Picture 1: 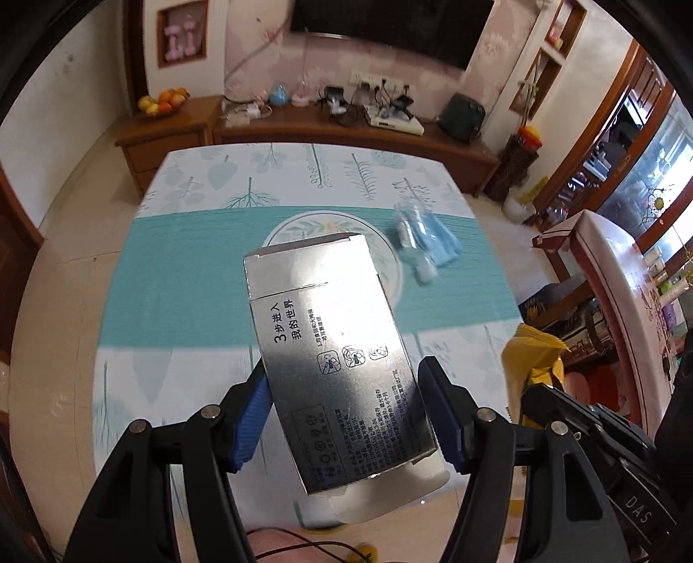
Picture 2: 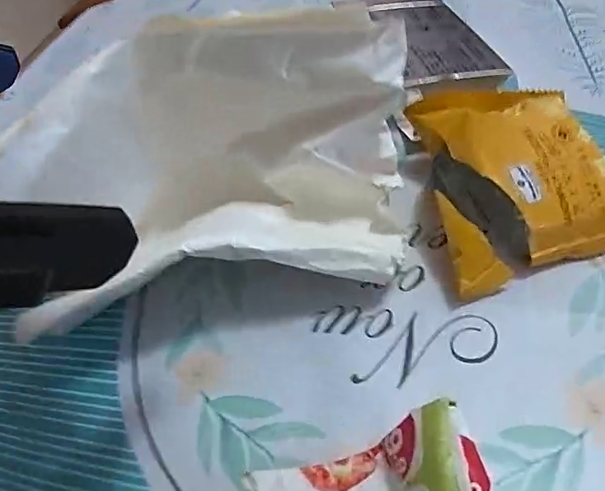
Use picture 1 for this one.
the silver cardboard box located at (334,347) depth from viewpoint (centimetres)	10
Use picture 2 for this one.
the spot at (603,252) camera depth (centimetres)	16
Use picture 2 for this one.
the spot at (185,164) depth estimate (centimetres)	15
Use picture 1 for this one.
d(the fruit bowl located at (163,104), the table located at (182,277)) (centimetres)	116
